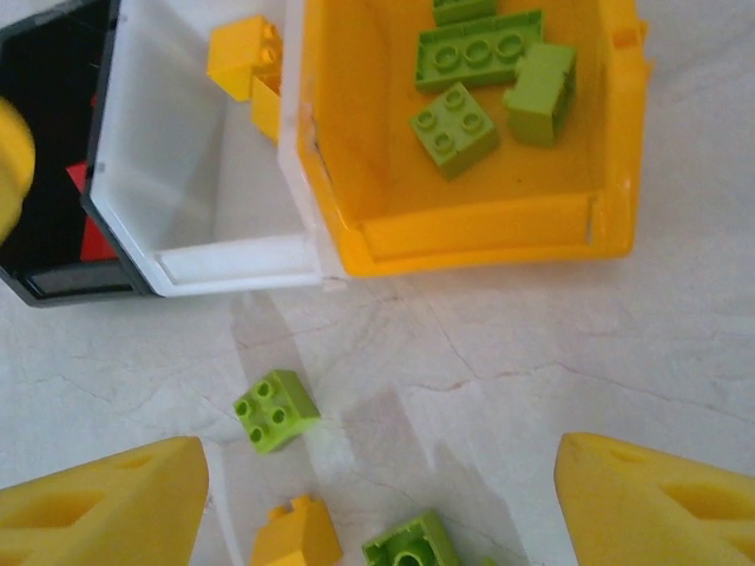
Which way would a fan aimed from the lime green plastic brick seen at (276, 409) at the green lego seen at (540, 99) push the air, left or right as seen by the camera?
Answer: right
To give the lime green plastic brick seen at (276, 409) more sideways clearance from the green lego seen at (540, 99), which way should the lime green plastic brick seen at (276, 409) be slid in the image, left or right?
Answer: left
If you index the photo as a matrix with rows counted from the top, does the lime green plastic brick seen at (276, 409) sit in an earlier row than the green lego seen at (540, 99)?
Answer: no
